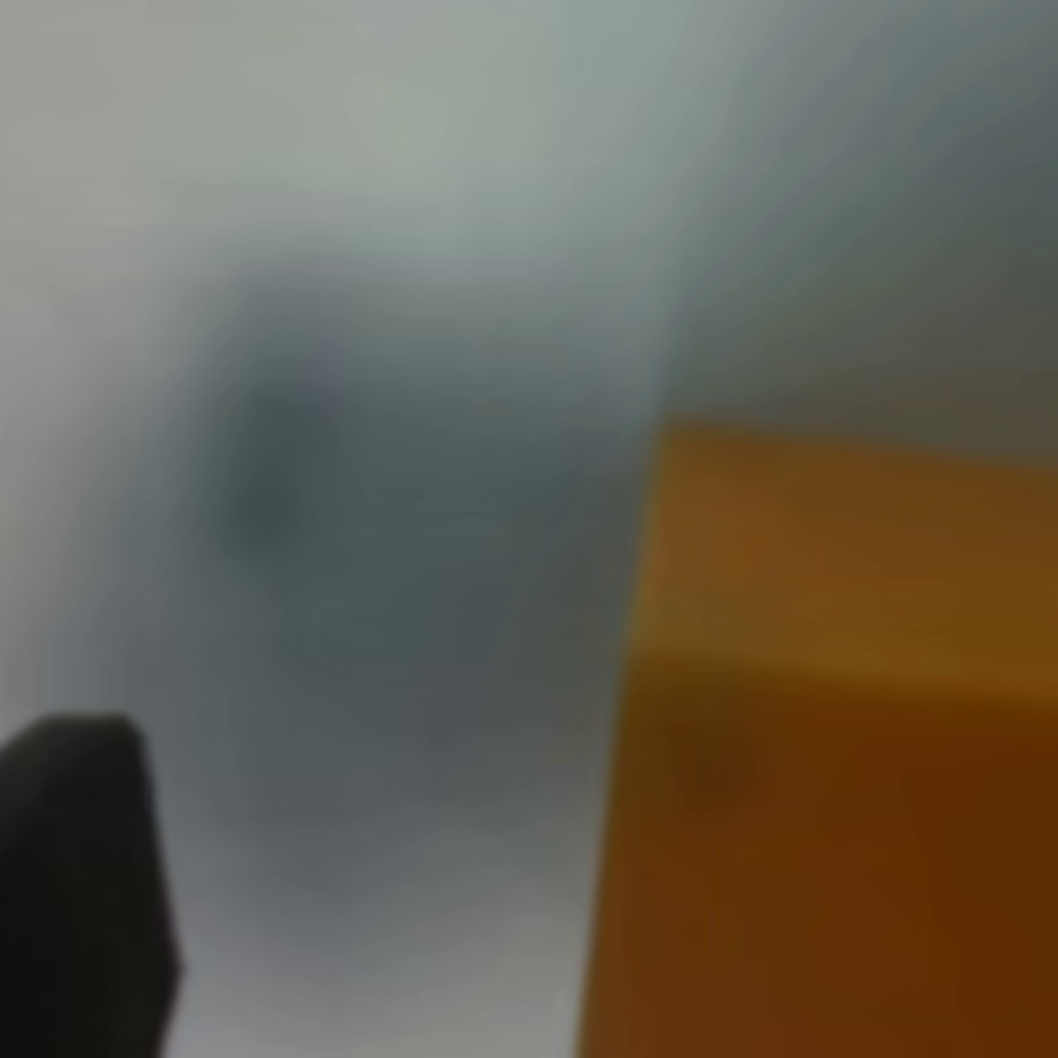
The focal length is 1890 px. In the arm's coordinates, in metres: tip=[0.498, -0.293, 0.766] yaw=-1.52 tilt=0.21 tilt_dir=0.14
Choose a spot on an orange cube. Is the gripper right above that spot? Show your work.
Orange cube: at (958, 779)
Going straight down, the gripper lands at: (819, 804)
Error right in the image ≈ 0.007 m
Error up in the image ≈ 0.013 m
Image right, in the arm's axes = (cos(yaw), sin(yaw)) = (cos(-1.52), sin(-1.52)) = (0.051, -0.999)
Image up, in the arm's axes = (-sin(yaw), cos(yaw)) = (0.999, 0.051)
Move = error right · image right + error up · image up = 0.007 · (0.051, -0.999) + 0.013 · (0.999, 0.051) = (0.013, -0.006) m
Goal = tip + move = (0.498, -0.293) + (0.013, -0.006) = (0.511, -0.299) m
Length of the move = √(0.013² + (-0.006)²) = 0.014 m
Lined up (within 0.02 m)? 0.014 < 0.02, so yes
